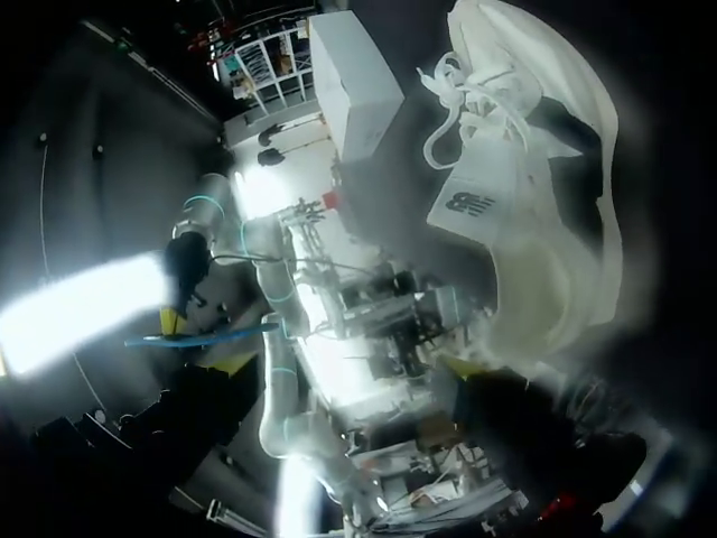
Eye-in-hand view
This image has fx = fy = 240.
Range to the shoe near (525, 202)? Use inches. 3.5 inches, roughly.
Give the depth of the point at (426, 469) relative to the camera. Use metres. Roughly 2.938 metres.
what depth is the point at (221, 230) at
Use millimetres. Roughly 444 millimetres.
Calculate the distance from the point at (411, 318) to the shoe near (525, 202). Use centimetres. The distance is about 228.5 centimetres.
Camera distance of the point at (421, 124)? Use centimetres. 32.6 centimetres from the camera.
